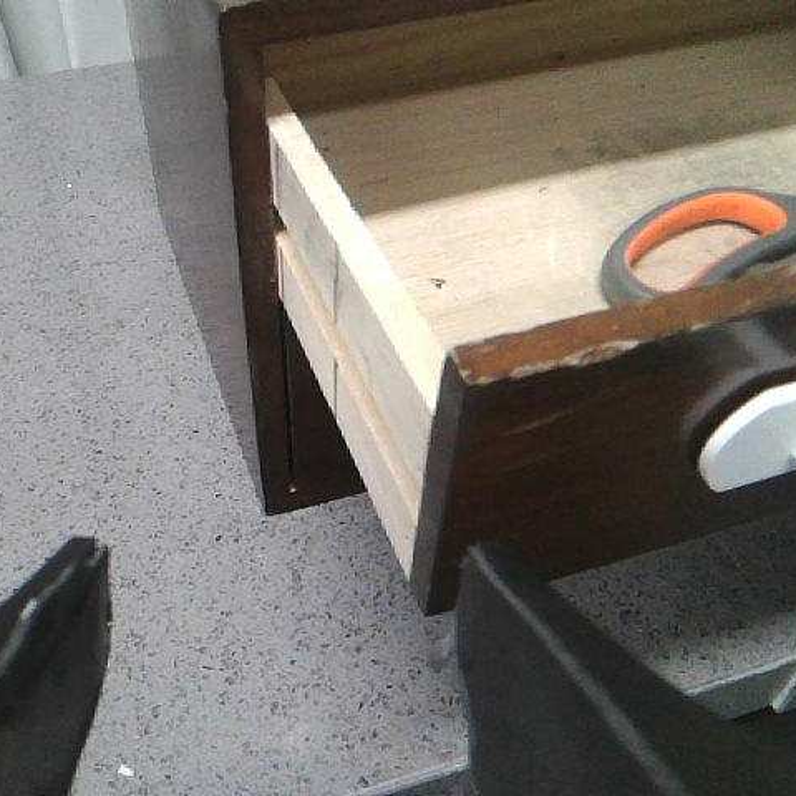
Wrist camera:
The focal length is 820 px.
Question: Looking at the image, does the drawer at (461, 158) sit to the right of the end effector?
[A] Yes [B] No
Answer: A

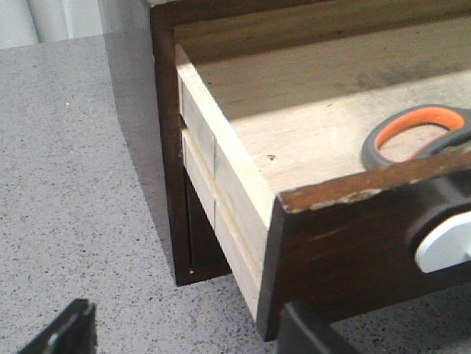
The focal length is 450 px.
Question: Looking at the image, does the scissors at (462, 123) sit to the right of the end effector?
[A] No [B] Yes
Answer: B

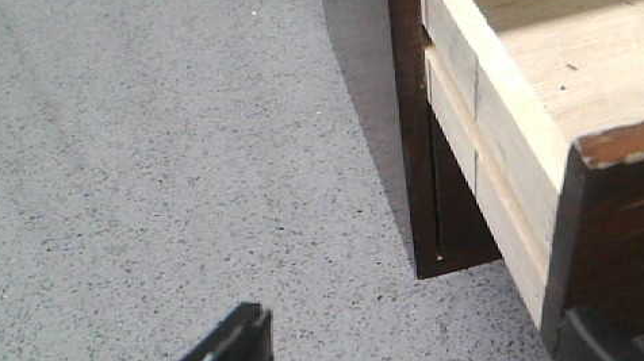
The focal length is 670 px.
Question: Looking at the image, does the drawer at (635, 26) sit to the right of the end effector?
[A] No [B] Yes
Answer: B

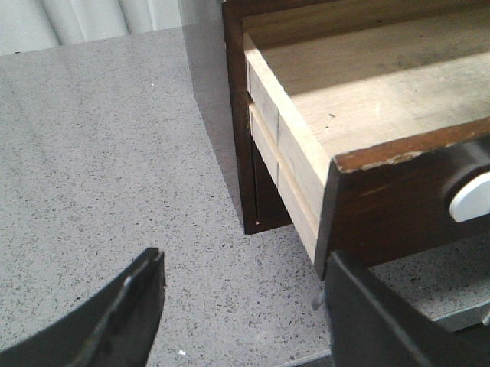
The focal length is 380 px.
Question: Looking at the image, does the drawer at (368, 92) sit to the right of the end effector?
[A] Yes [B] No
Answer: A

